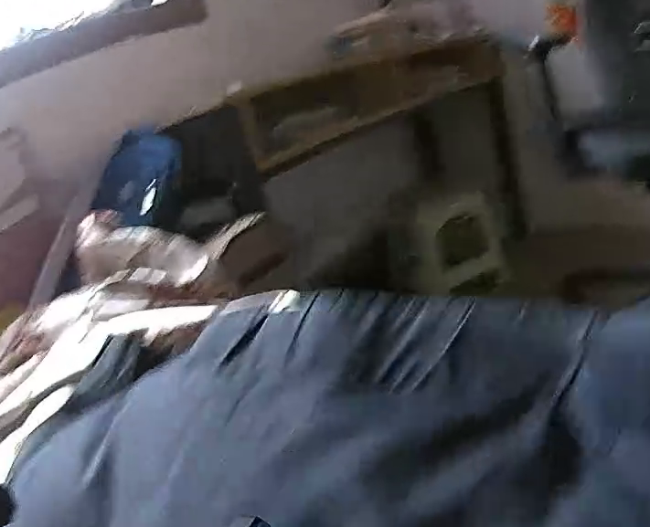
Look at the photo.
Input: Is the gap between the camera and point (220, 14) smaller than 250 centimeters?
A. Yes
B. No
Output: A
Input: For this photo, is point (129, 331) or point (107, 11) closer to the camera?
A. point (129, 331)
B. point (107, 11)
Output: A
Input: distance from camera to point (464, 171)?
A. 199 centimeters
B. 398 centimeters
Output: A
